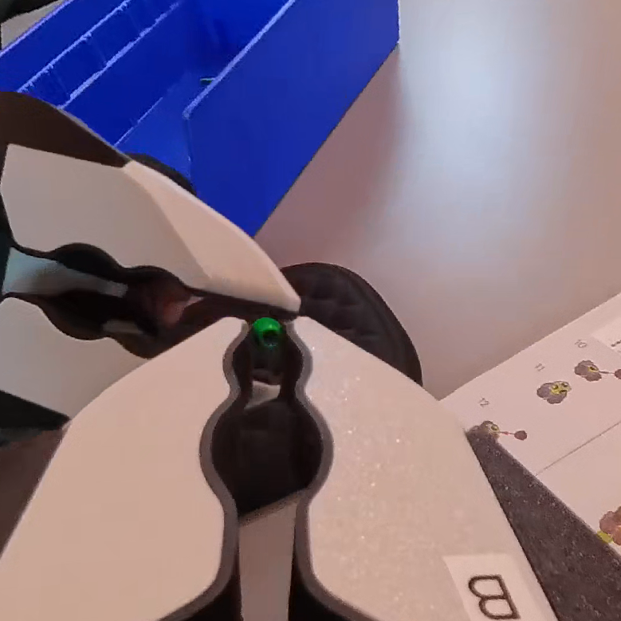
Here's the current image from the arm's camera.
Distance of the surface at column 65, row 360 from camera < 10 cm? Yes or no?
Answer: No.
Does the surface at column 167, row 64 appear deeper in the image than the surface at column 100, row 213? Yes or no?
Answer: Yes.
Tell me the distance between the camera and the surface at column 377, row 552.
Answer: Its depth is about 7.5 cm.
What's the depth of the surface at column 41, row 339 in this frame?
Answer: That's 16.8 cm.
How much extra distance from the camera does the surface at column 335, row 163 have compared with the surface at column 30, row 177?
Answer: Roughly 26.6 cm.
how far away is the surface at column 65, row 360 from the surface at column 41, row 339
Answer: The distance is about 1.0 cm.
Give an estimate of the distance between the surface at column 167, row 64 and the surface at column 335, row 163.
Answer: I'd say 21.9 cm.
